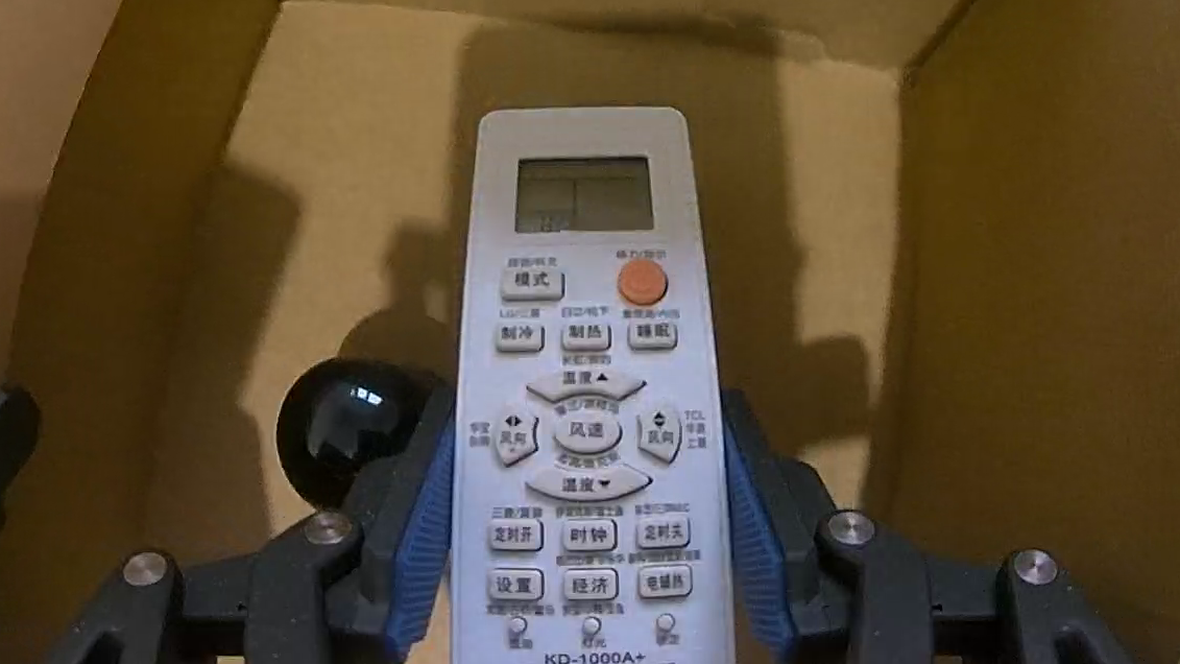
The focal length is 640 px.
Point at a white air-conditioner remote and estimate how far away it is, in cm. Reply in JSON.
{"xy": [593, 625], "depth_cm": 9.0}
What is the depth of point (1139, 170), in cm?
7.2
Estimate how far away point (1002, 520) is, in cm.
9.6
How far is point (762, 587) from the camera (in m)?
0.079
